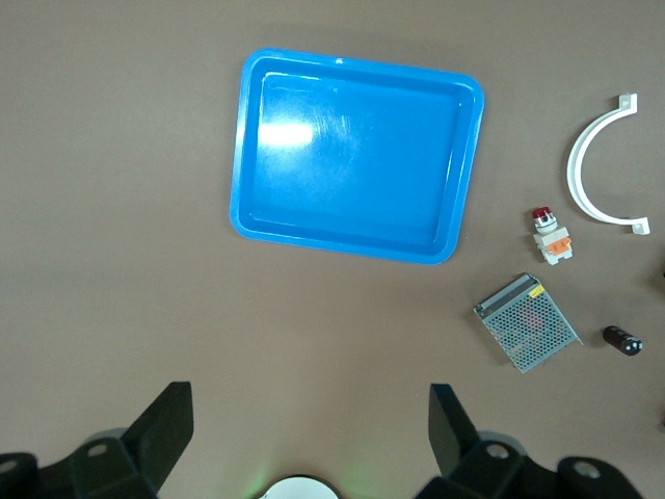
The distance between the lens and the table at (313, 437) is 69.2 centimetres.
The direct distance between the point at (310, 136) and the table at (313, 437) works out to 49.8 centimetres.
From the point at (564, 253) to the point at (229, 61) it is 55.7 centimetres.
